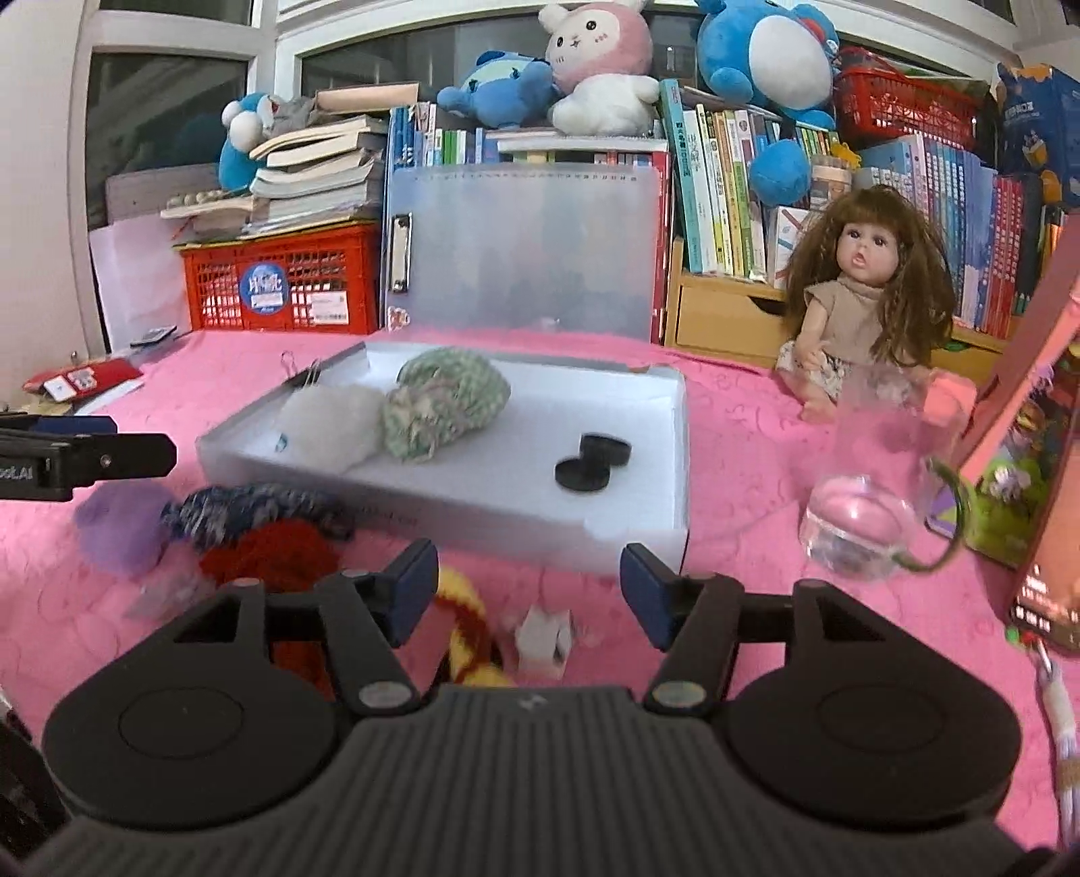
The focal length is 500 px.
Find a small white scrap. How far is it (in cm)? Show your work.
Position in the image: (544, 638)
Edge pixels: (514, 637), (573, 645)
Apparent size = √((573 − 514)² + (645 − 637)²) = 60 px
True size ≈ 2.2 cm
Distance = focal length × true size / apparent size = 500 × 2.2 / 60 = 18.3 cm
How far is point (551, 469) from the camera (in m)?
0.32
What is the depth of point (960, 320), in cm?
47.4
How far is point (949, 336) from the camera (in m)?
0.41
